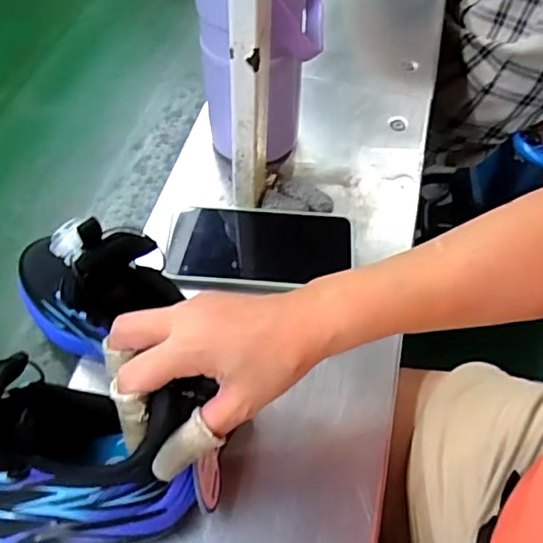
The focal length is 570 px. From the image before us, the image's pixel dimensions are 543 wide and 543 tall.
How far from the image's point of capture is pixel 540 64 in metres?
0.764

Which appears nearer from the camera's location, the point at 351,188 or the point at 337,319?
the point at 337,319

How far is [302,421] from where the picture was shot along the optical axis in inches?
16.61

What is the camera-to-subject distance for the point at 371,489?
0.398 m

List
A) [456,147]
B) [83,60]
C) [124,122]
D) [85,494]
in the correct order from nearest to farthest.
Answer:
1. [85,494]
2. [124,122]
3. [83,60]
4. [456,147]

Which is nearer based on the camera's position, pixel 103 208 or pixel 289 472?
pixel 289 472

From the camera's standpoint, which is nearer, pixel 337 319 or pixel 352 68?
pixel 337 319

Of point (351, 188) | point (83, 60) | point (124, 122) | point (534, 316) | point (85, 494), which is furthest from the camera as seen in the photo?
point (83, 60)

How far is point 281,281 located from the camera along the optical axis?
1.549 ft

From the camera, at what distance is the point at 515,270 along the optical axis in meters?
0.328

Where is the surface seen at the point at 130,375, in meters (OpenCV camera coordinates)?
(-0.078, 0.057, 0.318)

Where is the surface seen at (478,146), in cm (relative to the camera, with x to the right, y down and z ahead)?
(32.0, -19.4, 87.8)

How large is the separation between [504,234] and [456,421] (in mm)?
181

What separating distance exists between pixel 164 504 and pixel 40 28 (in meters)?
1.064

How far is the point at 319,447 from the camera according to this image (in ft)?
1.359

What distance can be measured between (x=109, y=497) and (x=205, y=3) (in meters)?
0.354

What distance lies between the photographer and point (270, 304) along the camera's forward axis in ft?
1.072

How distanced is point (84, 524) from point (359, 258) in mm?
306

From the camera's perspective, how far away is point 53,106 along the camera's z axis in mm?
632

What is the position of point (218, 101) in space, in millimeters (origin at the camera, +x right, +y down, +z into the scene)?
(-48, -153, 507)

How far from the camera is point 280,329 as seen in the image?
320 mm

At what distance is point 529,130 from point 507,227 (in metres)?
0.591

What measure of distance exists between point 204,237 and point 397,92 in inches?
11.59
